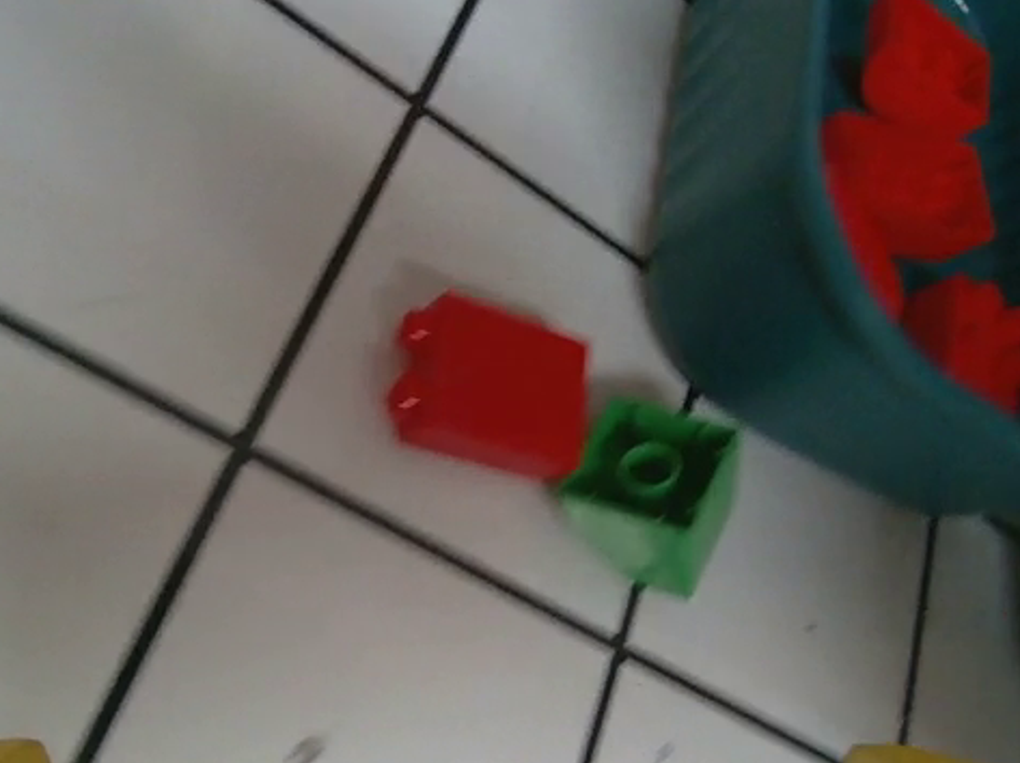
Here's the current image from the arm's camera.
Operator: Is the red lego at pixel [488, 393] too big across to fit between gripper fingers set to 3 inches? Answer yes or no.
Robot: no
Operator: Is the 2 inches opening of the gripper too small for the green brick at pixel [650, 490]? Answer yes or no.
Robot: no
Operator: With the red lego at pixel [488, 393] as the goal, is the required motion of the green brick at pixel [650, 490] to the left or to the right in the image?
Robot: left
